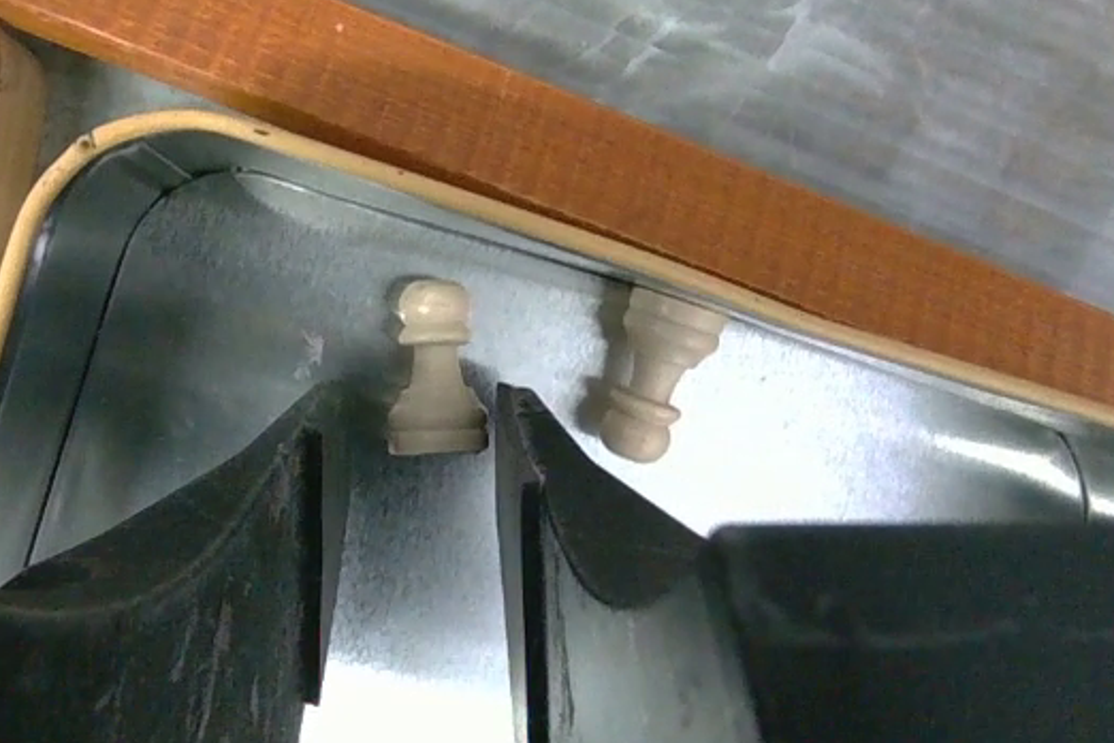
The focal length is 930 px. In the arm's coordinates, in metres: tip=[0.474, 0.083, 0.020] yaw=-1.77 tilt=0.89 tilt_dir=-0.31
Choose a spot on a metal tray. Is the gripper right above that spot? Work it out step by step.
Metal tray: at (225, 253)
Where the gripper would land: (422, 406)
Error right in the image ≈ -0.032 m
Error up in the image ≈ 0.025 m
Image right, in the arm's axes = (cos(yaw), sin(yaw)) = (cos(-1.77), sin(-1.77)) = (-0.198, -0.980)
Image up, in the arm's axes = (-sin(yaw), cos(yaw)) = (0.980, -0.198)
Move = error right × image right + error up × image up = -0.032 × (-0.198, -0.980) + 0.025 × (0.980, -0.198) = (0.031, 0.026) m
Goal = tip + move = (0.474, 0.083) + (0.031, 0.026) = (0.505, 0.109) m
Length of the move = √(0.031² + 0.026²) = 0.040 m
Lined up (within 0.02 m)? 0.040 ≥ 0.02, so no
